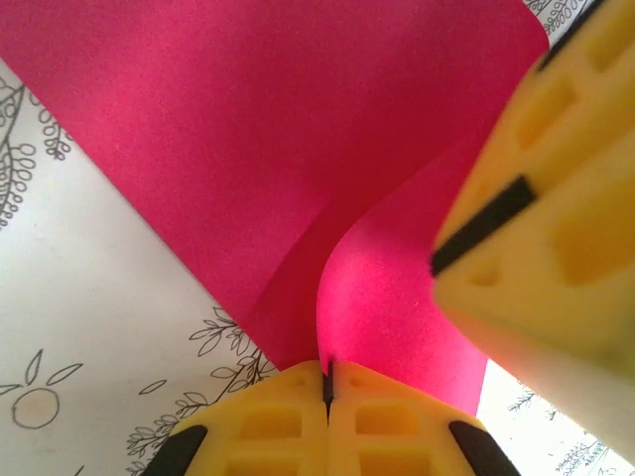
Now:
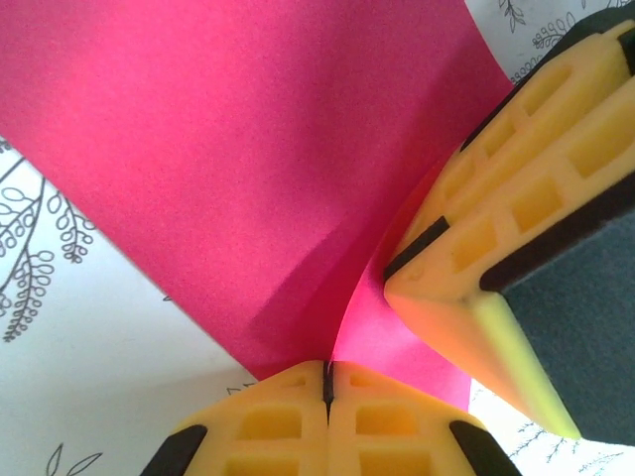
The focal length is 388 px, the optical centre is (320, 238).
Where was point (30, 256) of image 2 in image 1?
[11, 148]
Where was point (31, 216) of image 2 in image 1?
[12, 106]
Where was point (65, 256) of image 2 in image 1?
[48, 151]
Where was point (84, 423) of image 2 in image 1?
[65, 331]
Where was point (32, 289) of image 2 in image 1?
[12, 183]
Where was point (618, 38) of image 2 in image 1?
out of view
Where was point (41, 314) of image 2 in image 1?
[21, 211]
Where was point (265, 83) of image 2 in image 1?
out of view
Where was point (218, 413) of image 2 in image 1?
on the gripper
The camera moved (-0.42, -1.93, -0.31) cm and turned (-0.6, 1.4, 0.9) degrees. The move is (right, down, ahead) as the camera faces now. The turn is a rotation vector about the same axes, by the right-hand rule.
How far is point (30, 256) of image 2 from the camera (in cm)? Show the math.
Match in image 1: (11, 148)
Lens distortion: small
Corrected for the turn = (11, 148) rotated by (0.6, -1.4, -0.9) degrees = (-7, 147)
Shift in y = 147 - 256 = -109 px
Pixels from centre = 147 - 238 = -91 px
Depth = (focal length · move down - pixels from centre · move ahead) / shift = (388 · (-1.93) - (-91) · (-0.31)) / (-109) = (-748.84 - 28.21) / (-109) = -777.05 / (-109) = 7.1 cm
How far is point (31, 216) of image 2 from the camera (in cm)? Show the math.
Match in image 1: (12, 106)
Lens distortion: small
Corrected for the turn = (12, 106) rotated by (0.6, -1.4, -0.9) degrees = (-7, 104)
Shift in y = 104 - 216 = -112 px
Pixels from centre = 104 - 238 = -134 px
Depth = (focal length · move down - pixels from centre · move ahead) / shift = (388 · (-1.93) - (-134) · (-0.31)) / (-112) = (-748.84 - 41.54) / (-112) = -790.38 / (-112) = 7.1 cm
